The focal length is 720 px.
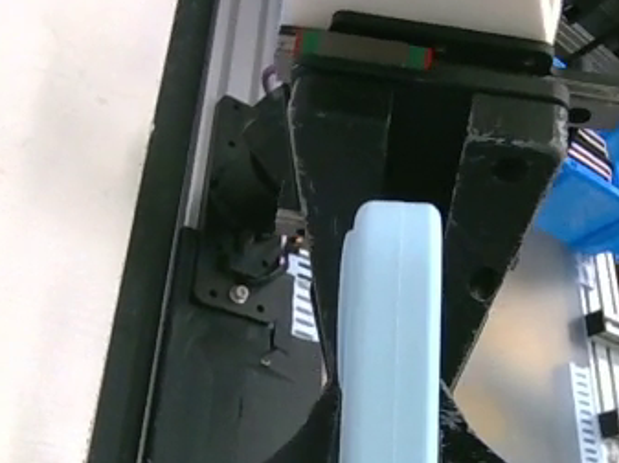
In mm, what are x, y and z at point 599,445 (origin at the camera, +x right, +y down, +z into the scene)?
(328, 241, 766)

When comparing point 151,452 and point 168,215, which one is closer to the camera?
point 151,452

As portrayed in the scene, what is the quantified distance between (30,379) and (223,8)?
39.7 cm

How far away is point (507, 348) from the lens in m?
0.742

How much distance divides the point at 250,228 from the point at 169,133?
0.344 ft

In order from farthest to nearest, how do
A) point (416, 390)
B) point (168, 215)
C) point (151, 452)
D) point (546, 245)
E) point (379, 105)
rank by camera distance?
point (546, 245), point (168, 215), point (151, 452), point (379, 105), point (416, 390)

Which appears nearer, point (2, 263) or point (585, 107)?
point (585, 107)

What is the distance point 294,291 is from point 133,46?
0.780ft

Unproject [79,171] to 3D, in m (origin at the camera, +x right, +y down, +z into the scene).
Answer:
(-0.162, -0.041, 0.542)

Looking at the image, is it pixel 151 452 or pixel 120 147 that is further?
pixel 120 147

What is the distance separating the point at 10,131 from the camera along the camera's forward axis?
1.723ft

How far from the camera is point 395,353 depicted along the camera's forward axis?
0.292 ft

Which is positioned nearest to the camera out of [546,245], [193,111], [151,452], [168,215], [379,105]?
[379,105]

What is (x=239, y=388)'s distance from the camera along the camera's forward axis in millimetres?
530

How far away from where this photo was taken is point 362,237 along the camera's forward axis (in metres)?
0.096

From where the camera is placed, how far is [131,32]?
2.065ft

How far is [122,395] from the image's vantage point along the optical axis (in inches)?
19.07

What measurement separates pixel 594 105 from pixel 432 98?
1.85 inches

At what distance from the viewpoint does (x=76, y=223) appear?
523mm

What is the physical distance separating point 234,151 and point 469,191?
45.9cm

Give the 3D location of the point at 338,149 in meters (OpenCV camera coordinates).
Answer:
(0.007, -0.018, 0.168)

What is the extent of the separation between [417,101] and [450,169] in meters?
0.021

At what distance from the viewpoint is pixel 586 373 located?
2.653 ft
